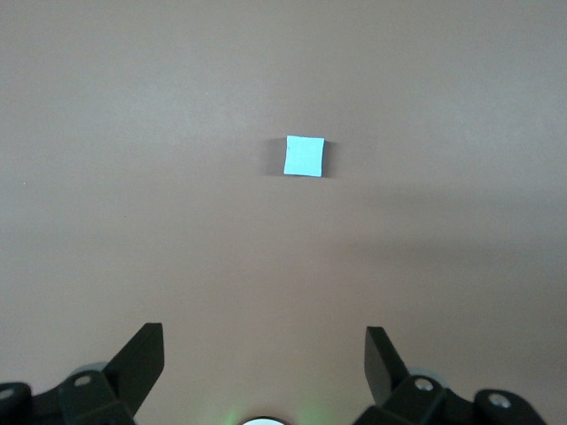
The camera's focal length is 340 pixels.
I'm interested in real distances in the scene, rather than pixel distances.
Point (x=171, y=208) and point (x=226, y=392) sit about 0.381 meters from each other.
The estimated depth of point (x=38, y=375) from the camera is 0.695 meters.
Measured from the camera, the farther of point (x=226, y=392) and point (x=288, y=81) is point (x=226, y=392).
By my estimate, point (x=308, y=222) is 0.614 meters from the camera.
